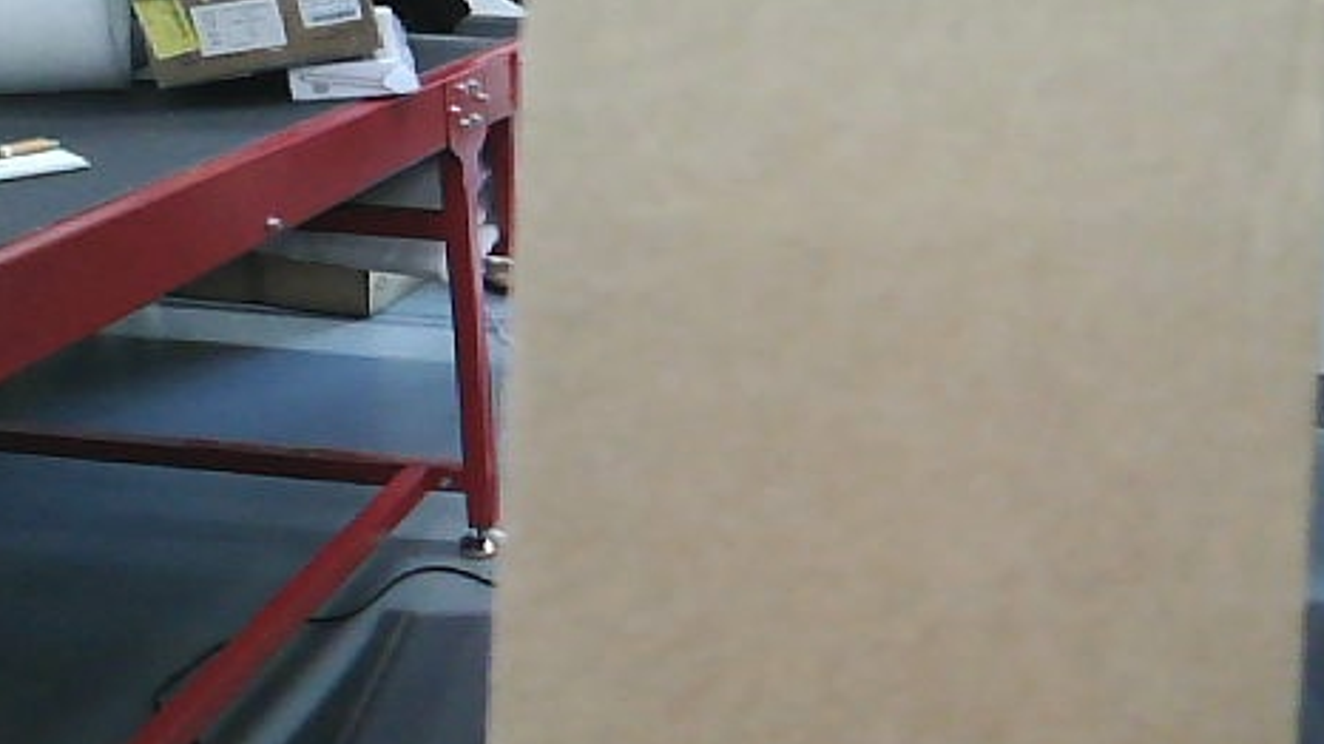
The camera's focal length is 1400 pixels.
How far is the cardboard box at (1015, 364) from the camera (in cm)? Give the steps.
Physical span ≈ 4.5 cm
Endpoints: (517, 340), (1317, 379)
Apparent span = sqrt((1317 - 517)^2 + (379 - 340)^2) = 801 px
Distance from the camera = focal length * physical span / apparent span = 1400 * 4.5 / 801 = 7.9 cm
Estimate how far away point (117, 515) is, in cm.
228.7
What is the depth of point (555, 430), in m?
0.08
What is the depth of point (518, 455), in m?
0.08
